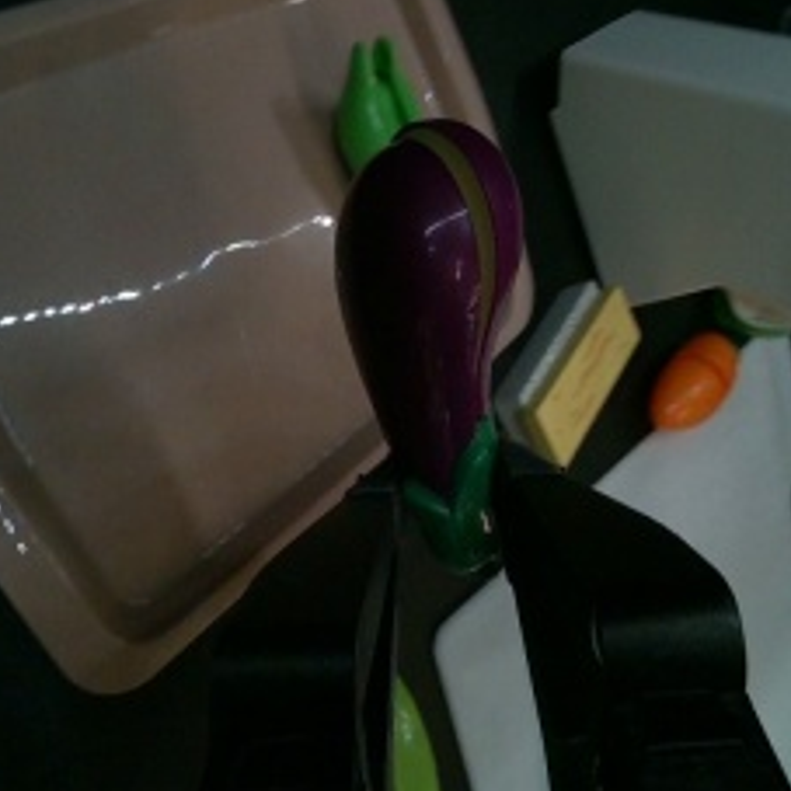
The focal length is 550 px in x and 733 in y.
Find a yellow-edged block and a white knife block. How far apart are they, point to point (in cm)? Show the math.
Yellow-edged block: pixel (573, 374), depth: about 24.4 cm
White knife block: pixel (705, 158), depth: about 23.5 cm
Difference across the image: about 9.0 cm
Depth difference = 24.4 - 23.5 = 0.9 cm
Distance = sqrt(difference across the image^2 + depth difference^2) = sqrt(9.0^2 + 0.9^2) = 9.0 cm
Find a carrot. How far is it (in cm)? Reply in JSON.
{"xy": [698, 378], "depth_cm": 30.8}
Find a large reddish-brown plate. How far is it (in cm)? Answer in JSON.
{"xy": [148, 315], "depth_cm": 18.0}
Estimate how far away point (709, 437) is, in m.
0.350
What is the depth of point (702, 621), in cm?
7.2
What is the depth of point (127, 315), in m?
0.177
